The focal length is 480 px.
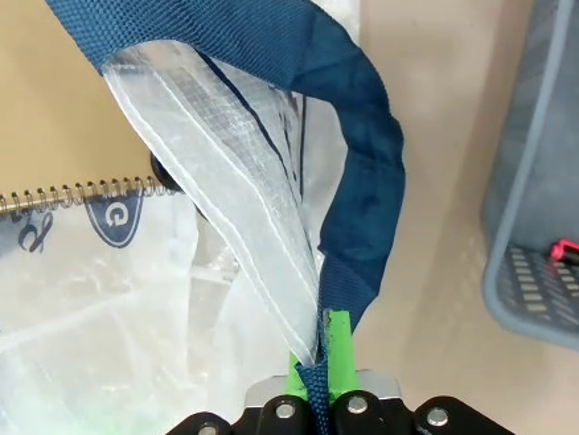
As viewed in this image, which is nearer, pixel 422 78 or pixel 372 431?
pixel 372 431

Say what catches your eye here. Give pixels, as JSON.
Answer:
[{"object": "navy strap handle", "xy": [349, 134]}, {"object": "dark grey mesh basket", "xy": [533, 185]}, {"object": "brown spiral notebook", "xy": [31, 91]}]

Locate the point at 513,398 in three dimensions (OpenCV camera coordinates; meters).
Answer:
(0.175, 0.142, 0.328)

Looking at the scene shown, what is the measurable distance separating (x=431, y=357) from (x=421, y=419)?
266 mm

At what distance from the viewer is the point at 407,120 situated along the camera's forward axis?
0.32 meters

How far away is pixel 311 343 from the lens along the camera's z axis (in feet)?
0.42

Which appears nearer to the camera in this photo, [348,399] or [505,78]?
[348,399]

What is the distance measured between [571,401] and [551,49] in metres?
0.29

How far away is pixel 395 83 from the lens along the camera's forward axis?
316mm

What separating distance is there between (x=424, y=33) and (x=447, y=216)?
129 millimetres

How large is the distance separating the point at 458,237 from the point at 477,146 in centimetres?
6.6

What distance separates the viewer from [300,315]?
126 millimetres

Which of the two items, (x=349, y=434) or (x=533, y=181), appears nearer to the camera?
(x=349, y=434)

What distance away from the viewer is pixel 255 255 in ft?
0.40

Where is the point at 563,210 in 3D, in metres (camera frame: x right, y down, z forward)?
(0.191, -0.007, 0.297)

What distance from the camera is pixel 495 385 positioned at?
1.086ft

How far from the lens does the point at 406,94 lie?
315 millimetres

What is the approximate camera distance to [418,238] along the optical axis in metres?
0.33
